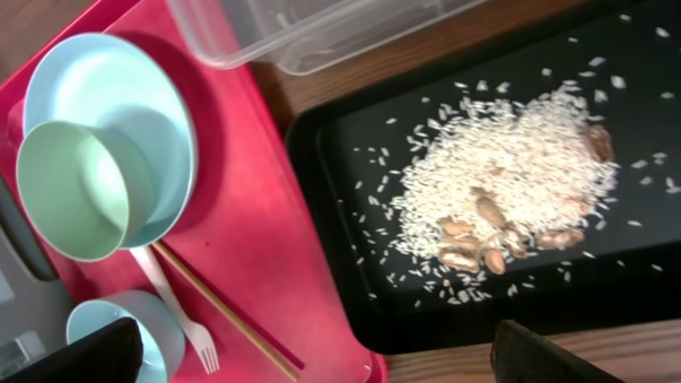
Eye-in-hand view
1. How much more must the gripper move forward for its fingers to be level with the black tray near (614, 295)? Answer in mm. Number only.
126
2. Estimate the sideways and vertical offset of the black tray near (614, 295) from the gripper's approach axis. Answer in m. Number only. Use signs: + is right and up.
(+0.200, -0.087)
